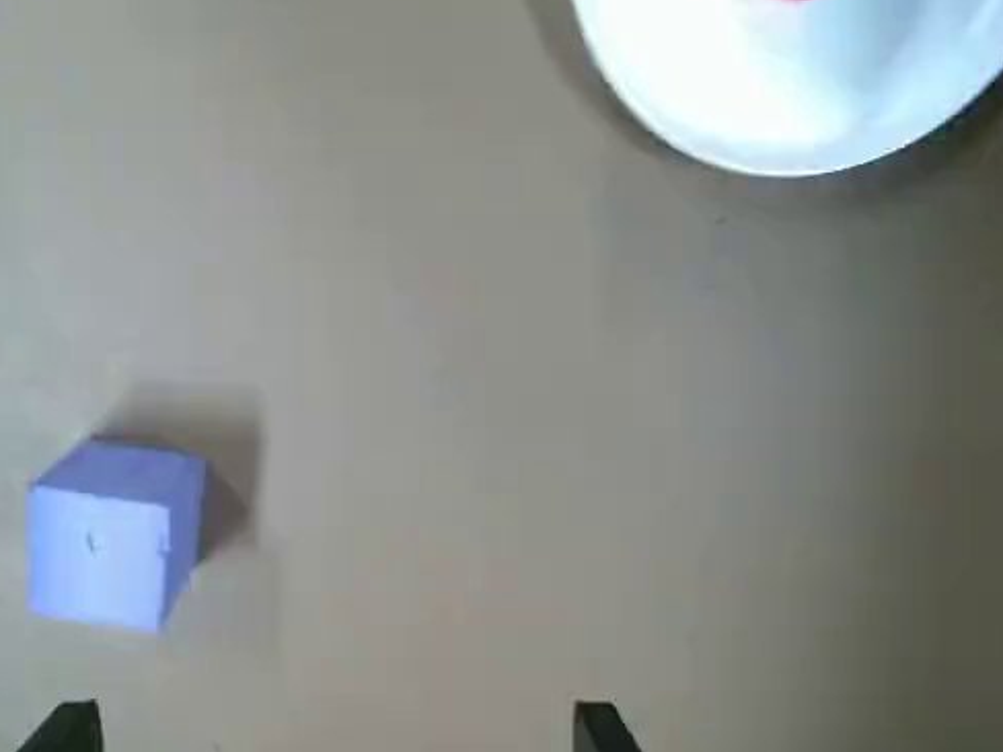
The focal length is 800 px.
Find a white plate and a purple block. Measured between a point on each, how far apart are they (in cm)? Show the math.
White plate: pixel (753, 83), depth ≈ 31.3 cm
Purple block: pixel (114, 514), depth ≈ 32.3 cm
Gap across the image ≈ 30.8 cm
Depth gap = 32.3 - 31.3 = 1.0 cm
Straight-line distance = √(gap across the image² + depth gap²) = √(30.8² + 1.0²) = 30.8 cm
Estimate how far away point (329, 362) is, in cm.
36.1
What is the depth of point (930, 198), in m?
0.333
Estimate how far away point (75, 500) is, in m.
0.323
